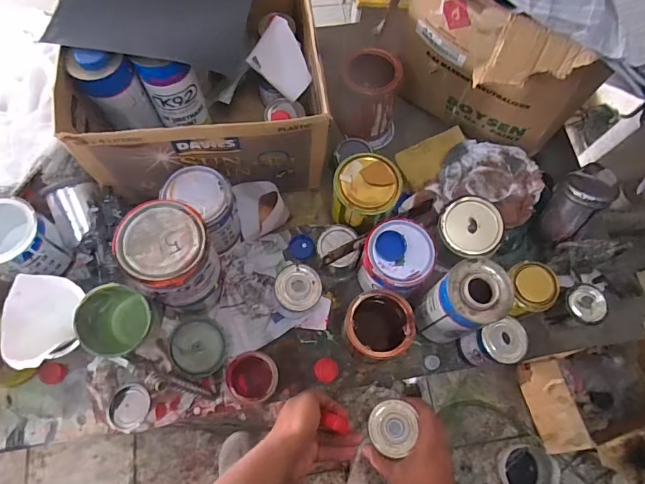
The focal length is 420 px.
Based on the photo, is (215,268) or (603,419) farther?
(603,419)

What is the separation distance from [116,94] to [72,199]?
0.584ft

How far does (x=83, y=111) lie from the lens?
0.65 metres

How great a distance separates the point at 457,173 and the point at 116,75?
58.2cm

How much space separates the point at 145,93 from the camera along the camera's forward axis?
2.267 ft

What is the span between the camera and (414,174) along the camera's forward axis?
0.81 m

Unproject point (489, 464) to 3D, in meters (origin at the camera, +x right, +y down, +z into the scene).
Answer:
(0.501, 0.665, 1.261)

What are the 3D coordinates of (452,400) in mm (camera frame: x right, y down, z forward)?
(406, 497, 1320)

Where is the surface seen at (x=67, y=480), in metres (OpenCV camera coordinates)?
(-0.724, 0.676, 1.195)

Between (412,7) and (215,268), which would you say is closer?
(215,268)

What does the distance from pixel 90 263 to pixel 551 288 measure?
73.2cm

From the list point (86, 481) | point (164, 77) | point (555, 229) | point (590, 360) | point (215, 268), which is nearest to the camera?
point (215, 268)

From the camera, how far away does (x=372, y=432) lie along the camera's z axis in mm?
565

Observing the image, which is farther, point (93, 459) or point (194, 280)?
point (93, 459)

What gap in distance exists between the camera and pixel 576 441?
3.500 ft

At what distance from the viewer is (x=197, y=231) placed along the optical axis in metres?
0.49

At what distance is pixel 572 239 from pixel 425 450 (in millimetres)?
430

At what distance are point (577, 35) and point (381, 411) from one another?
550 mm

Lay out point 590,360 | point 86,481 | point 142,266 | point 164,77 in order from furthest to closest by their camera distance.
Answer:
point 590,360
point 86,481
point 164,77
point 142,266

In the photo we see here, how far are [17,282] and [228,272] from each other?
0.953 feet

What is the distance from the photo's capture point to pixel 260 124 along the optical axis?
0.59m

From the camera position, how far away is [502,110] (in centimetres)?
72.7

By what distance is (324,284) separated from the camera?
0.73 metres
